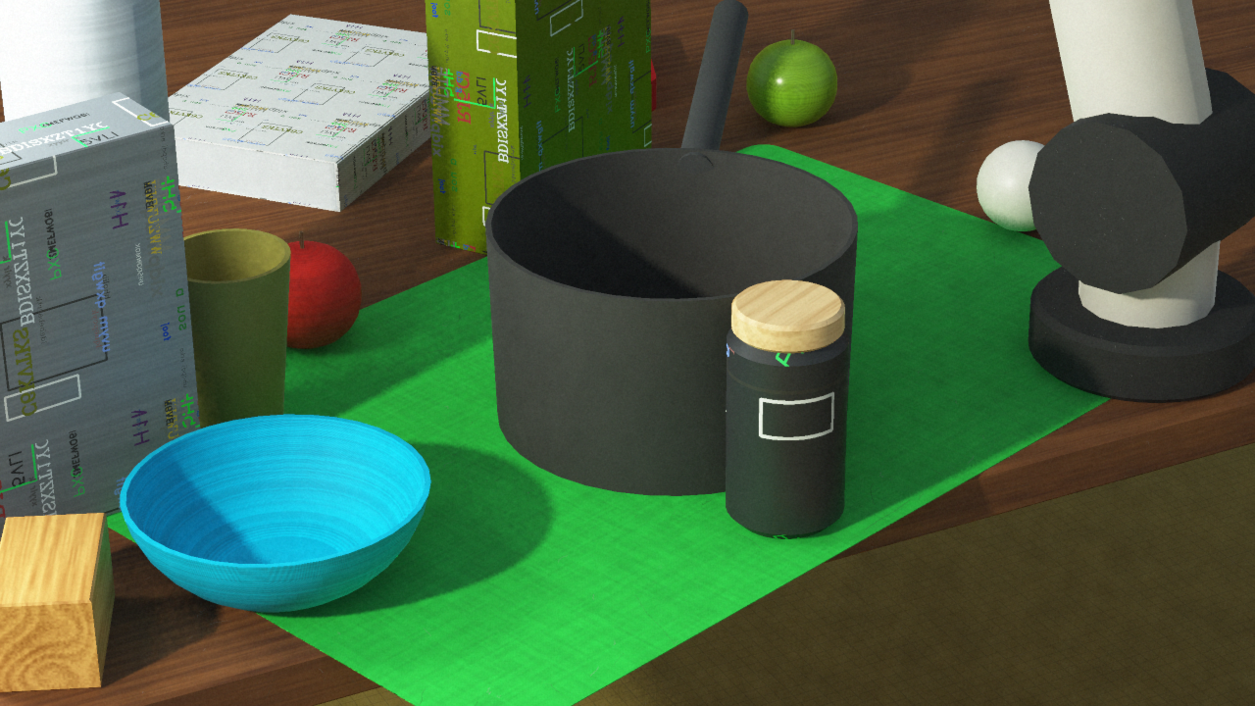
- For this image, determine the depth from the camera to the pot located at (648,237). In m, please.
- 1.65 m
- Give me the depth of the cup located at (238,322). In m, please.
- 1.53 m
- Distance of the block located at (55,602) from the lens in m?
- 1.33 m
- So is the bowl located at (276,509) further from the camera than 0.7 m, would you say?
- yes
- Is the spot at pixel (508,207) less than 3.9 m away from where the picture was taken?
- yes
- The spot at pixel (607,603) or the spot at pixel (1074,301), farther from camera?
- the spot at pixel (1074,301)
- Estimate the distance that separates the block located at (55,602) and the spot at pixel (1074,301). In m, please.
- 0.62 m
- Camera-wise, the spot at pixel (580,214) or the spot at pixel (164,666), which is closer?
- the spot at pixel (164,666)
